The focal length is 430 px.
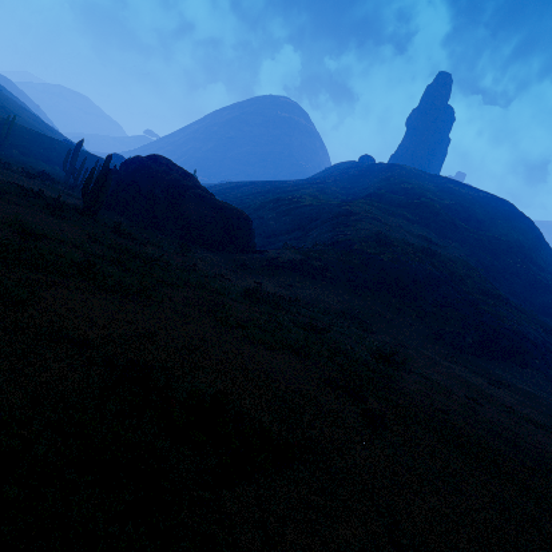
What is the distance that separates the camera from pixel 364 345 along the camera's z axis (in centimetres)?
1500

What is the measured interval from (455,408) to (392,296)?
17.8 m

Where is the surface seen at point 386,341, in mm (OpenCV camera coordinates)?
(4728, 2760, 18458)

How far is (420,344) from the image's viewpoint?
69.7ft

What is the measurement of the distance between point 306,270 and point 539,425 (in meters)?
15.9

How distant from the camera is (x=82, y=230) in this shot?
1433 centimetres

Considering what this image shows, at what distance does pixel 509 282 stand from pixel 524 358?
25454 millimetres

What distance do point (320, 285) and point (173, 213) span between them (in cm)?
1050

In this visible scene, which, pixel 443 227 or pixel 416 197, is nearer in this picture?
pixel 443 227

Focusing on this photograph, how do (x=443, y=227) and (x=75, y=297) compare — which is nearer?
(x=75, y=297)

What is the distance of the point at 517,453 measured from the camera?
8.89m

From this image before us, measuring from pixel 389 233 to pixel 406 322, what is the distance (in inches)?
750

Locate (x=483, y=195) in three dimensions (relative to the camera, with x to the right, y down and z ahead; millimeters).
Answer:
(35284, -13744, 72683)

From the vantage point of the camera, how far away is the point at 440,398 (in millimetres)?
11225

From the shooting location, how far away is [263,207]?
188ft

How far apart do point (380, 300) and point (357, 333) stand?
10.7 metres

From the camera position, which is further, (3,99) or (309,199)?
(3,99)

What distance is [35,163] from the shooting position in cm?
5793

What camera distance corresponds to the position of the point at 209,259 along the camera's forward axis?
2211cm

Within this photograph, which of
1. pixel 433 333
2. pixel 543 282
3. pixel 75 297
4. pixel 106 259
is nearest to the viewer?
pixel 75 297

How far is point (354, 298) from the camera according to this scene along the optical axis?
25.3 meters

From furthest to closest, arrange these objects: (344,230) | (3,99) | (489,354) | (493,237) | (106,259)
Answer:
(3,99) → (493,237) → (344,230) → (489,354) → (106,259)

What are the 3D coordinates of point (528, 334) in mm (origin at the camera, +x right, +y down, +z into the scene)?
(18081, 4155, 31126)
